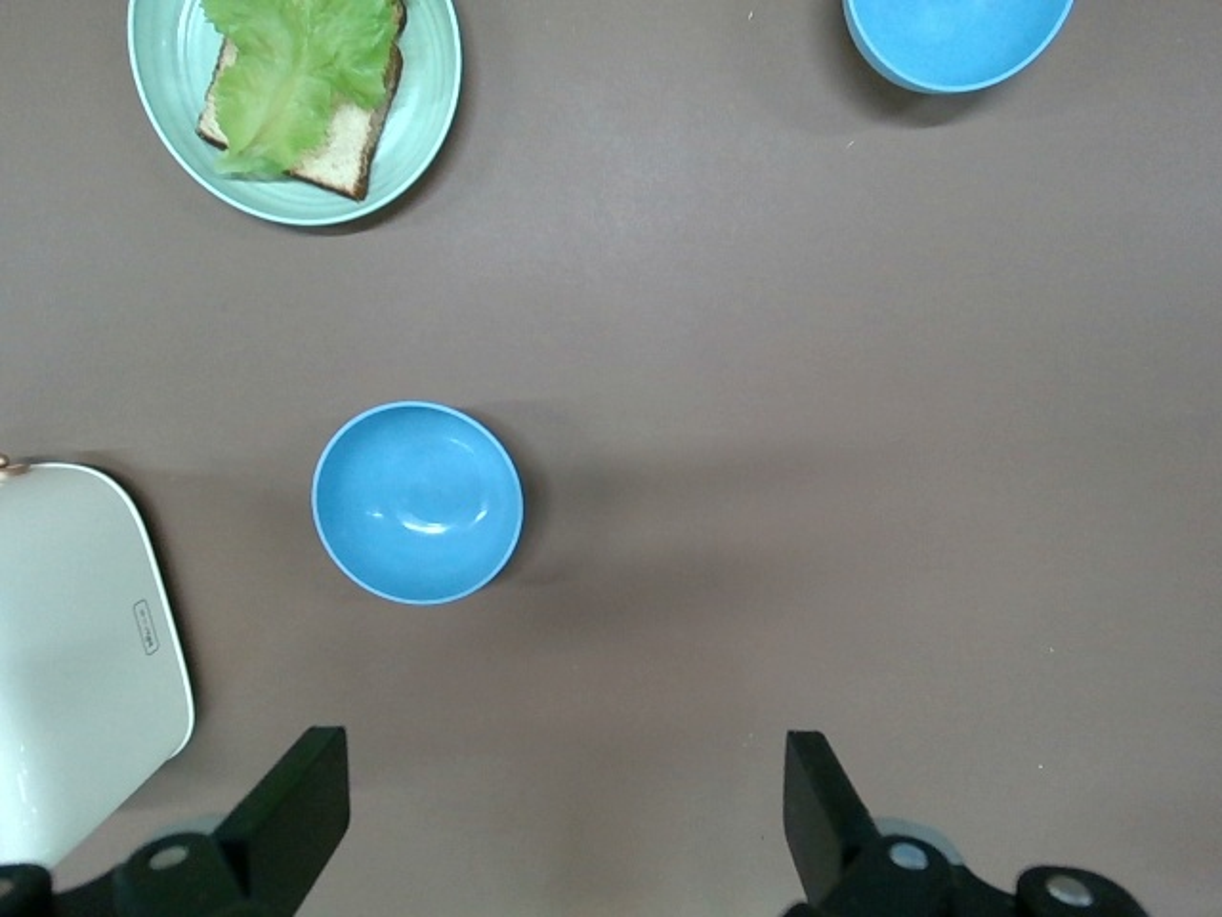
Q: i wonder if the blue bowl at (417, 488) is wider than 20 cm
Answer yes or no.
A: no
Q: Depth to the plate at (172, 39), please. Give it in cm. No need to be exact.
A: About 45 cm from the camera.
